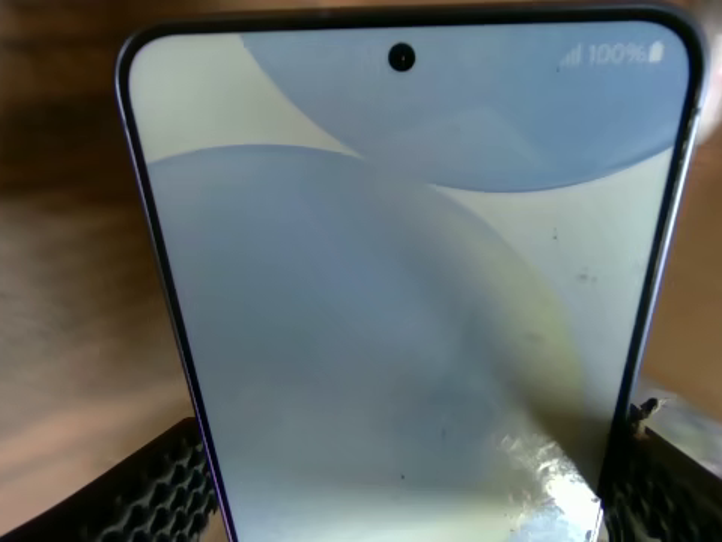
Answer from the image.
you're the gripper. is the phone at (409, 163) less than 5 inches from your fingertips? Return a boolean. -> true
